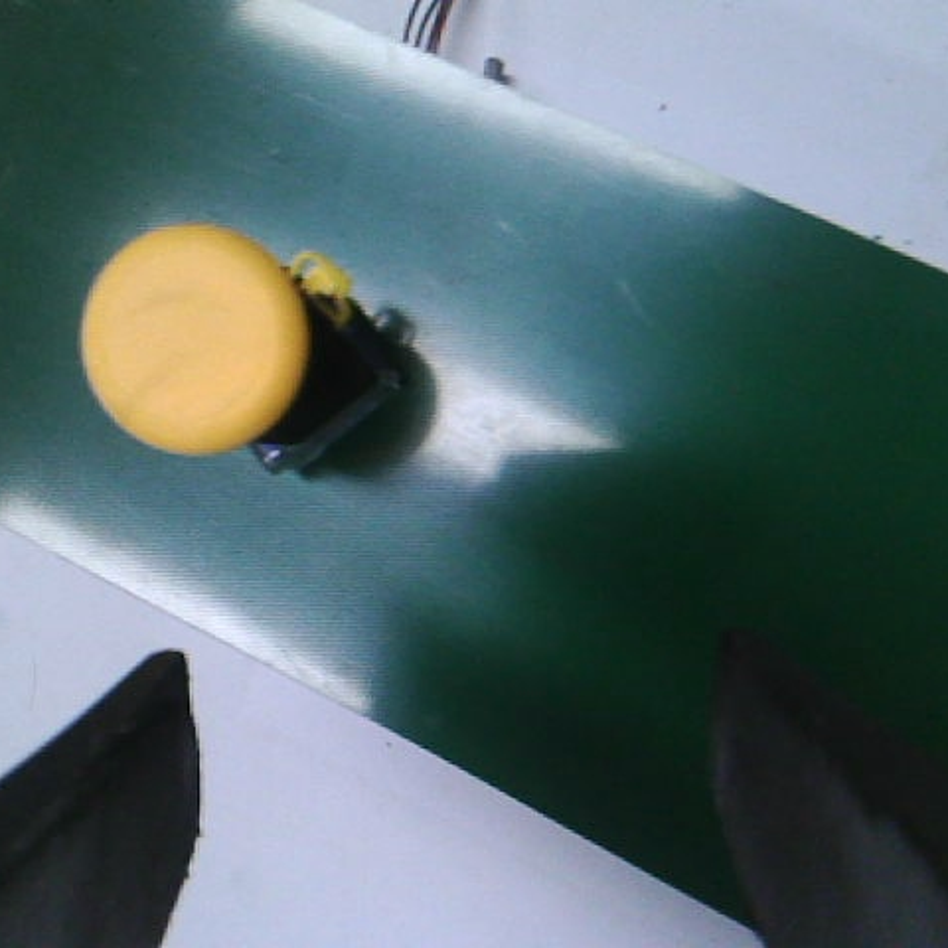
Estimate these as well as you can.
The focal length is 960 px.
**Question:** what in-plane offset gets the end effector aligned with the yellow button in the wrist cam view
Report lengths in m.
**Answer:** Left by 0.041 m and up by 0.035 m

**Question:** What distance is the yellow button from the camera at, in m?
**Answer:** 0.150 m

